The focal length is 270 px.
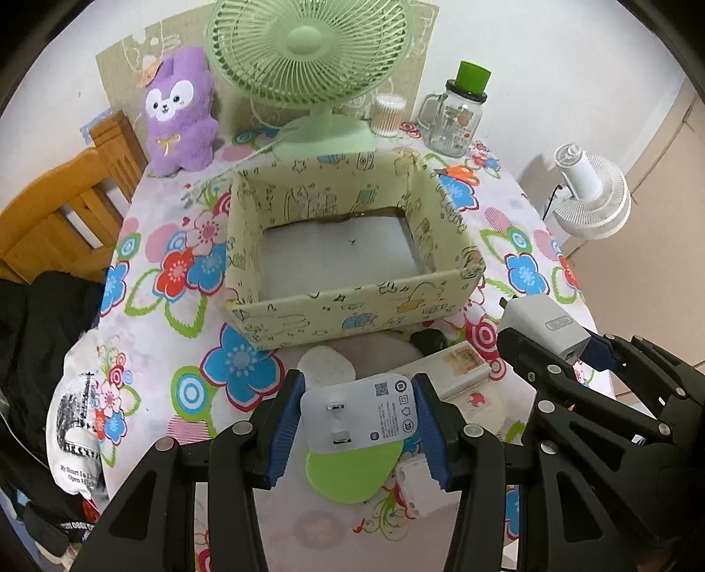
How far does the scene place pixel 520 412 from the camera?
0.24 m

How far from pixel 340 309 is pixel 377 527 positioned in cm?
20.7

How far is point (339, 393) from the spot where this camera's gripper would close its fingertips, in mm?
30

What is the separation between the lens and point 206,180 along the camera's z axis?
13.57 inches

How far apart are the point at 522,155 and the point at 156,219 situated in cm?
90.0

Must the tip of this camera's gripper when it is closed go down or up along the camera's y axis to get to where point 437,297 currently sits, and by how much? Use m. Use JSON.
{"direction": "up", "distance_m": 0.043}

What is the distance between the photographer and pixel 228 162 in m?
0.37

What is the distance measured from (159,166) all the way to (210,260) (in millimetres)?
241

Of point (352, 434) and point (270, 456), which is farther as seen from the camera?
point (352, 434)

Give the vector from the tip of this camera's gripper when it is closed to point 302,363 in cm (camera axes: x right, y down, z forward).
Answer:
(-4.6, 1.5, 10.6)

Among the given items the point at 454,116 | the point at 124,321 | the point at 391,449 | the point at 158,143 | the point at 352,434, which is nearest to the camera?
the point at 352,434

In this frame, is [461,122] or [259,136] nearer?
[461,122]

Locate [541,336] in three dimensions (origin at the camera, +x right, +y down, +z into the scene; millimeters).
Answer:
(96, 15, 114)

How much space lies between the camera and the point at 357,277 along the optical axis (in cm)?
28.7

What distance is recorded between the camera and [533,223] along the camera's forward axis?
375mm

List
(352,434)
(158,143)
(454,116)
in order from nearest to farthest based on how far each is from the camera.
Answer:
(352,434) → (158,143) → (454,116)

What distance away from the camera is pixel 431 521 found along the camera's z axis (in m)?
0.19

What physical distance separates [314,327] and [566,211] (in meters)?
0.78

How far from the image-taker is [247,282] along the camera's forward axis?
7.84 inches

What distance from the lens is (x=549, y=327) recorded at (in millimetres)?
116

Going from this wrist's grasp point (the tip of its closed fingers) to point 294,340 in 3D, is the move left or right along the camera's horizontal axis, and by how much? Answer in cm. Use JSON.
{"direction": "left", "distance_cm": 5.3}

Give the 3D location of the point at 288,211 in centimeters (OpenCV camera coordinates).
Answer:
(-7.2, -10.4, 27.4)

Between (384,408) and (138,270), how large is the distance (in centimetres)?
35.8

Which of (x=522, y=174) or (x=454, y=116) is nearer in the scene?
(x=454, y=116)

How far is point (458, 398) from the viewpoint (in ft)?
0.75

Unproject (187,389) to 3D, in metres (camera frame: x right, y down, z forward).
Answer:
(-0.169, 0.082, 0.225)

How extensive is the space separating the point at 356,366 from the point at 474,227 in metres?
0.26
